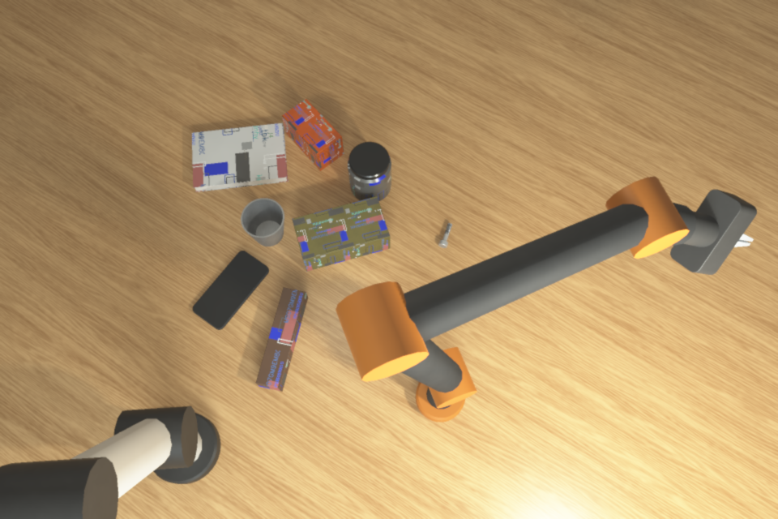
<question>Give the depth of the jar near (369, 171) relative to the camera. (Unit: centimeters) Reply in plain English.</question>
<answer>The distance from the camera to the jar near (369, 171) comes out to 132 centimeters.</answer>
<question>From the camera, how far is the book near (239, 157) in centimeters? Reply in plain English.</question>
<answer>The distance from the camera to the book near (239, 157) comes out to 144 centimeters.</answer>
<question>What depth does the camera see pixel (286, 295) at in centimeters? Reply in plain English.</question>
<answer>From the lens, pixel (286, 295) is about 131 centimeters away.</answer>
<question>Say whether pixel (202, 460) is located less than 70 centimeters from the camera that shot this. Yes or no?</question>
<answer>no</answer>
